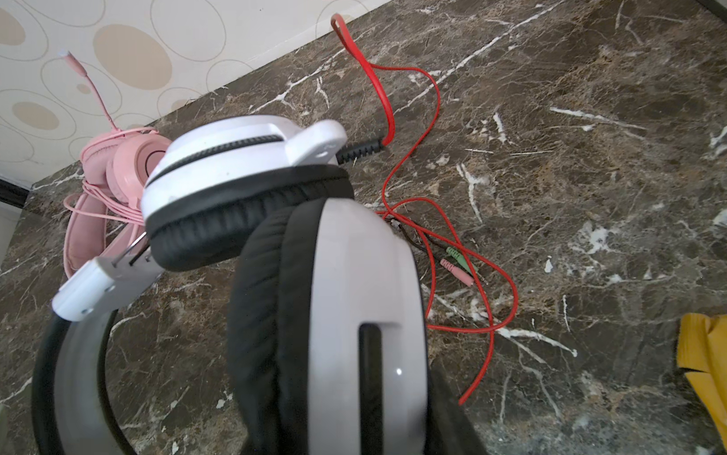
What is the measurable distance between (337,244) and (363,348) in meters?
0.03

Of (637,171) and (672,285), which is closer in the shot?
(672,285)

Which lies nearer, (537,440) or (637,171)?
(537,440)

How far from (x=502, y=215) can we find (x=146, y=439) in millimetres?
442

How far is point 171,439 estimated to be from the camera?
326mm

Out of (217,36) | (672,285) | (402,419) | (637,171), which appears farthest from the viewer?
(217,36)

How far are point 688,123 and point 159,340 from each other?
609 mm

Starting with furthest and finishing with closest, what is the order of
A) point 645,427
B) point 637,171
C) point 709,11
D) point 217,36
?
1. point 217,36
2. point 709,11
3. point 637,171
4. point 645,427

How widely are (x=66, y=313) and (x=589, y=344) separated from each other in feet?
1.13

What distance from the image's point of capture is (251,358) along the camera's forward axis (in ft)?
0.23

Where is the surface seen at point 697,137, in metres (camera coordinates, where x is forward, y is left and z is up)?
(0.268, -0.302, 0.076)

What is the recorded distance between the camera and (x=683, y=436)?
20.7 centimetres

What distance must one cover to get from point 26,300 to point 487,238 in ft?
2.35

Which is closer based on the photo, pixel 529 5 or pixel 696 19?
pixel 696 19

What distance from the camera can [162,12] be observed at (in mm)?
440

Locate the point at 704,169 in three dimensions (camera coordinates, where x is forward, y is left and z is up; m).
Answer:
(0.257, -0.295, 0.047)

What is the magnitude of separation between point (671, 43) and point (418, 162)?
11.09 inches

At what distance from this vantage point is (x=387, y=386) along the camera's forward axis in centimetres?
7.2

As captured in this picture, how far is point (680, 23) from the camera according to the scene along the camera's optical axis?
1.017 feet

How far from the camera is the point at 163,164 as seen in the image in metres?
0.13

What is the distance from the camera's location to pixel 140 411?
0.35 metres

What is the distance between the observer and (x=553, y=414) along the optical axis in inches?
9.17

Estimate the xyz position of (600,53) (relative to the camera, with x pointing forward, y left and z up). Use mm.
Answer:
(327, -264, 182)
